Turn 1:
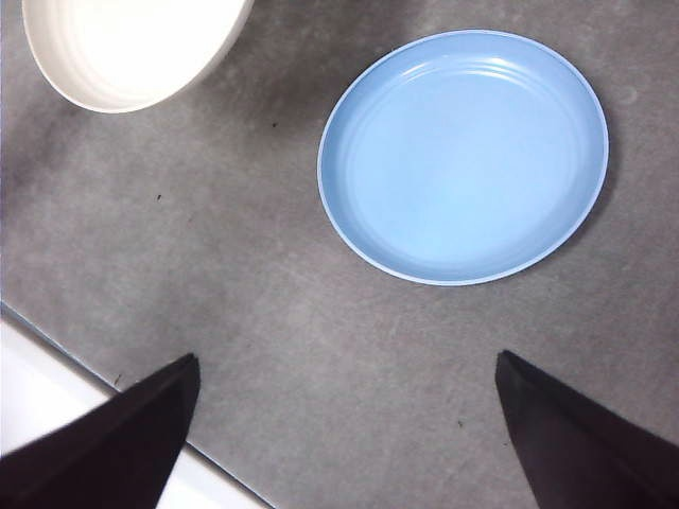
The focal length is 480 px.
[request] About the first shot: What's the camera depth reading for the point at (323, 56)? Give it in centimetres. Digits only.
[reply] 42.6
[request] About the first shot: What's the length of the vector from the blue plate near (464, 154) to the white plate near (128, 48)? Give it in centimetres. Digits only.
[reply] 26.4
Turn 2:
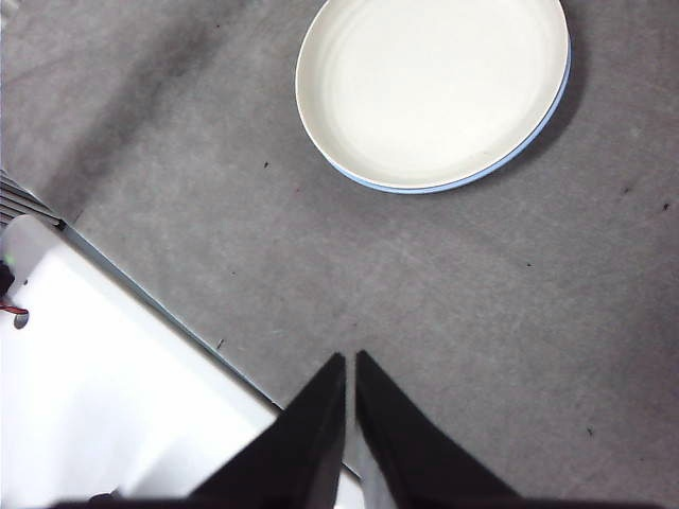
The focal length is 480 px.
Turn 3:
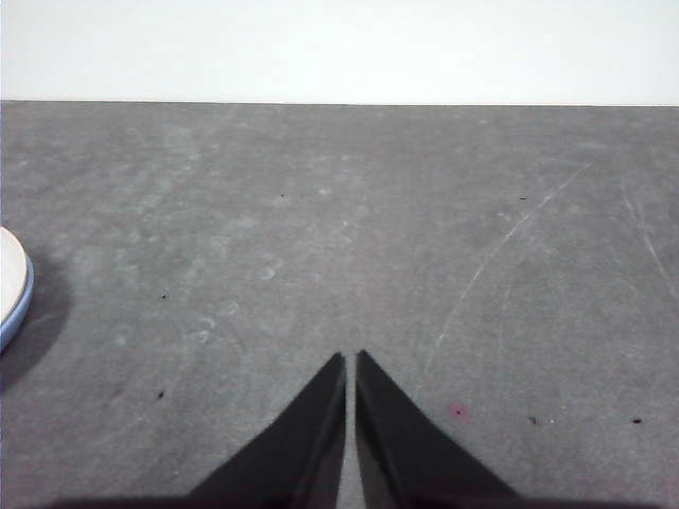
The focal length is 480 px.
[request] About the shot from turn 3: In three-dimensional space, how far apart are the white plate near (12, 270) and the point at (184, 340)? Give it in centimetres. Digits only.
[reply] 12.9
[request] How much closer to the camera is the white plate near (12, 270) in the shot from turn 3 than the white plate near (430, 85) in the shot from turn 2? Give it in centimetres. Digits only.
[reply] 6.5
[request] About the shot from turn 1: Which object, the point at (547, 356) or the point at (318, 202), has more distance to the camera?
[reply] point at (318, 202)
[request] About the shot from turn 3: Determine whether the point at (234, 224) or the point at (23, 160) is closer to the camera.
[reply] point at (234, 224)
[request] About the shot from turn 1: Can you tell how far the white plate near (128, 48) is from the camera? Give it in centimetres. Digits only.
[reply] 36.1
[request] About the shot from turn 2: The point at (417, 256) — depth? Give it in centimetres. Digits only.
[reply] 34.9
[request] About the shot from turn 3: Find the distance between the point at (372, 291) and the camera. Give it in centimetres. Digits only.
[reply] 33.4
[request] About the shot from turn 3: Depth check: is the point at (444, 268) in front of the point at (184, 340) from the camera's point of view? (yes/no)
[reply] No.
